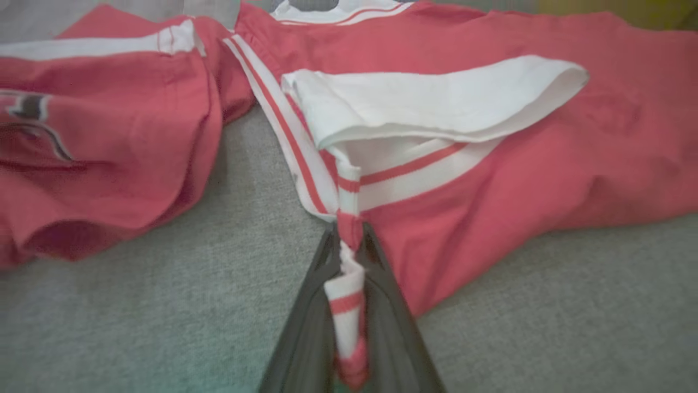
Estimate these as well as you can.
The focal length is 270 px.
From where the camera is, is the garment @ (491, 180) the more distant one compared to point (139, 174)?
yes

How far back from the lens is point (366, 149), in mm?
98

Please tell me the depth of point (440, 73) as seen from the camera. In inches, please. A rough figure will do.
6

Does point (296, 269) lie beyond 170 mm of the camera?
no

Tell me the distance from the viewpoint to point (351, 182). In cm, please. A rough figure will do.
9

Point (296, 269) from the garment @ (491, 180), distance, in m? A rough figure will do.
0.09

